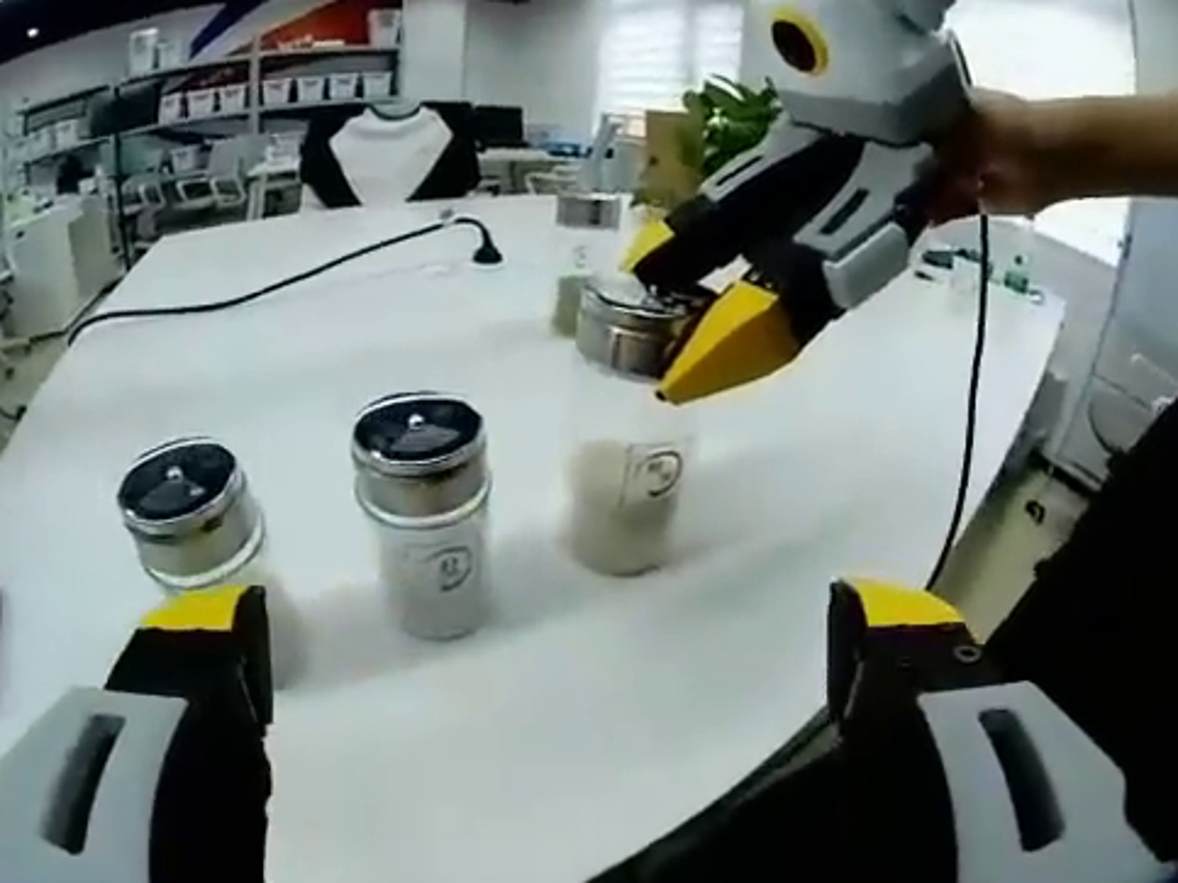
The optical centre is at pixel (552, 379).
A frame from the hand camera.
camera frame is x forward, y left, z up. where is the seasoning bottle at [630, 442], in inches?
(7.5, -1.1, -1.1)
